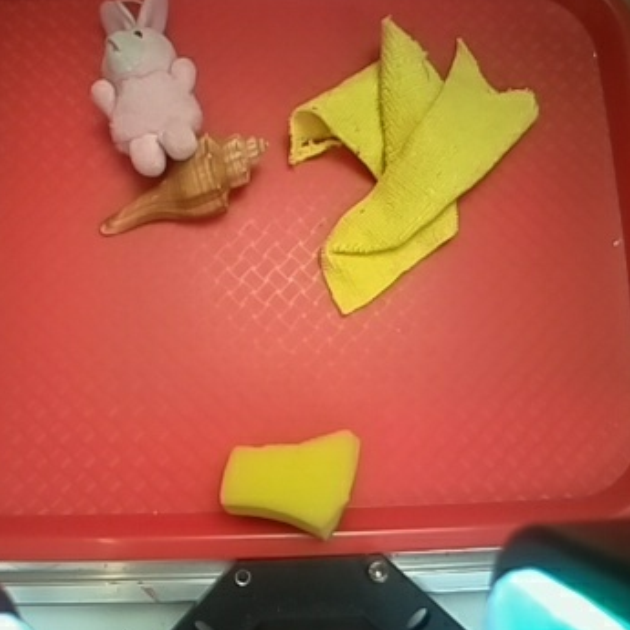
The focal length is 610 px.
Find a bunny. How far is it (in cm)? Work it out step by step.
Pixel: (145, 97)
Opposite edges: (95, 101), (193, 66)
Size in pixels = sqrt((193 - 95)^2 + (101 - 66)^2) = 104 px
Real size: about 4.7 cm
Depth = focal length * real size / size in pixels = 610 * 4.7 / 104 = 27.6 cm
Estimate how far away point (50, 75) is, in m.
0.30
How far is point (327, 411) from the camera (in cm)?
28.4
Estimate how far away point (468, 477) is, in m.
0.28
